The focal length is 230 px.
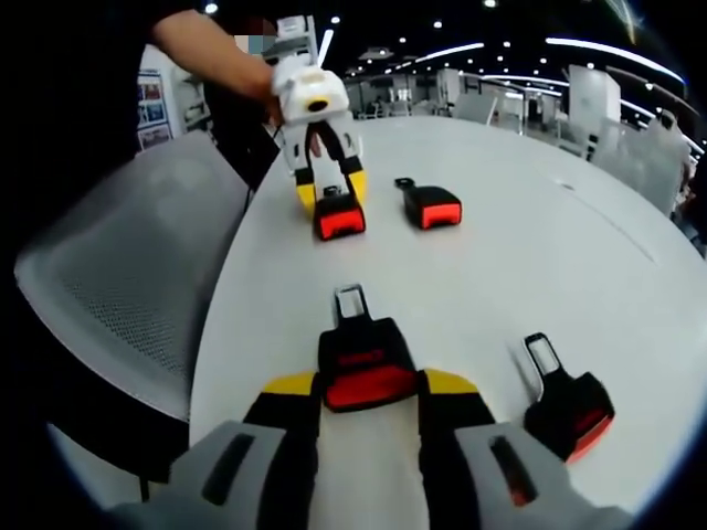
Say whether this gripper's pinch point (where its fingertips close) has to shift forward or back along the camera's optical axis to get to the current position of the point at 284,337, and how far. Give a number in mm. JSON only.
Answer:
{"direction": "forward", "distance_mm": 33}

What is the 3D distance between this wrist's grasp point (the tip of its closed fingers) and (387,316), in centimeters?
4.9

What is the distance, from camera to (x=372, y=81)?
474.9 centimetres

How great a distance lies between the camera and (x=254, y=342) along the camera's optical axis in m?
0.156

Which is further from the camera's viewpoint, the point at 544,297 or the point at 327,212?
the point at 327,212

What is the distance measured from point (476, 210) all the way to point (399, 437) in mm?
261

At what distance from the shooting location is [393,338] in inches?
4.86

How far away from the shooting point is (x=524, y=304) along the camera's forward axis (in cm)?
14.8

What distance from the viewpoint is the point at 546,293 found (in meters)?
0.150

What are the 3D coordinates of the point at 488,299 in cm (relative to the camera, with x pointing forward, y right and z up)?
(15.8, 9.6, -2.2)

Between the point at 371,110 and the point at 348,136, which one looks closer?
the point at 348,136

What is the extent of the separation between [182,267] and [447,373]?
269 mm

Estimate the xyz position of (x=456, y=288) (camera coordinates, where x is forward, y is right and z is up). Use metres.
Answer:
(0.171, 0.074, -0.014)

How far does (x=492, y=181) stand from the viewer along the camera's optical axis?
33.2 centimetres

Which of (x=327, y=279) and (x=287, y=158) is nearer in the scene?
(x=327, y=279)

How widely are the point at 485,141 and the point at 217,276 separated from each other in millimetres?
828

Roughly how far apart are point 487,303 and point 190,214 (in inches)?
13.90

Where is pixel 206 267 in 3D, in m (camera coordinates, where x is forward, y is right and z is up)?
(0.244, -0.195, 0.004)

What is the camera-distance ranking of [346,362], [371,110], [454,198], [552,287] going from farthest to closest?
[371,110], [454,198], [552,287], [346,362]

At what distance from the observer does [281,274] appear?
0.701ft

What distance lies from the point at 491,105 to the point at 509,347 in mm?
1636

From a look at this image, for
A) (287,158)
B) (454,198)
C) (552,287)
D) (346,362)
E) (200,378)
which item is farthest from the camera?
(287,158)

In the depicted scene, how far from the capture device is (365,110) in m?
5.010

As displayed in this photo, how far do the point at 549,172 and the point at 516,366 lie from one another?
522 mm

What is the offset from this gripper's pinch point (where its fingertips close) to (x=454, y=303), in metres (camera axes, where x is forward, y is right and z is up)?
(0.036, 0.064, 0.038)

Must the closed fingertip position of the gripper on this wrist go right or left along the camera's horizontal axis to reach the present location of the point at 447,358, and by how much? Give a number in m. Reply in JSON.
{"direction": "right", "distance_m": 0.049}

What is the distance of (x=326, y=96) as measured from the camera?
188 millimetres
